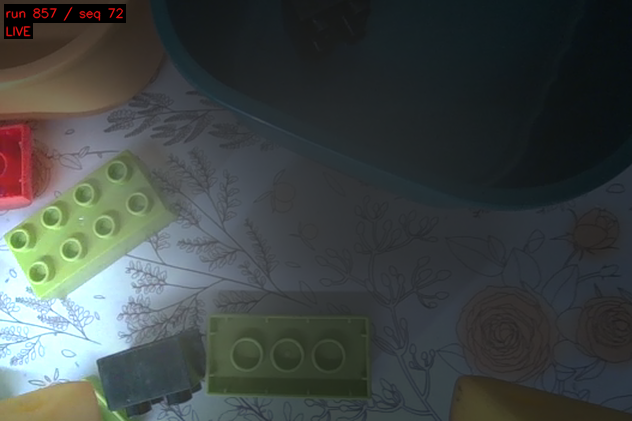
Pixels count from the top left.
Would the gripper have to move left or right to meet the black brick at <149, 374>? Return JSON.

{"value": "left"}

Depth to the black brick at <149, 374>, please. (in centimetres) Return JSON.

{"value_cm": 16.7}

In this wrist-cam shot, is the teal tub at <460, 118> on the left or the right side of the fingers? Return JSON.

{"value": "right"}

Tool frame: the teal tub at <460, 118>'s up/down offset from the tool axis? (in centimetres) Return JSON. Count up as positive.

{"up_cm": 2.9}

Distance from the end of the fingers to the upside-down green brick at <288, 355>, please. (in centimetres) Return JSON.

{"value_cm": 9.3}

